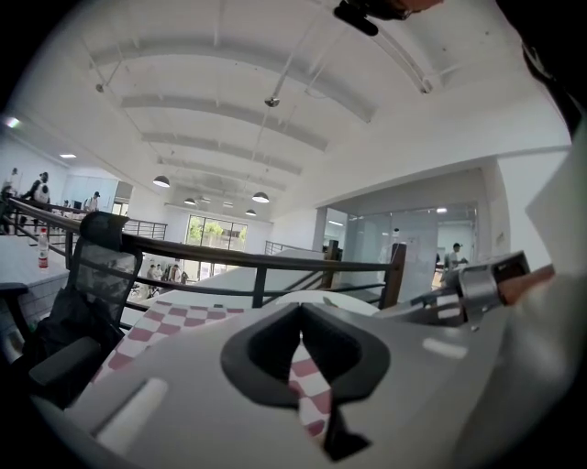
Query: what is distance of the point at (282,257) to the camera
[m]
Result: 0.824 metres
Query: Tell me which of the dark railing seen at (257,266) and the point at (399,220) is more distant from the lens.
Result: the point at (399,220)
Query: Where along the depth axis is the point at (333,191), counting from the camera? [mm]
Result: 2847 millimetres
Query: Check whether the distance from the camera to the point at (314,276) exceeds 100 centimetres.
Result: yes
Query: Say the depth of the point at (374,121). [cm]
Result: 185.1 centimetres
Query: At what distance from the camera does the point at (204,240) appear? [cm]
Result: 492.2 centimetres
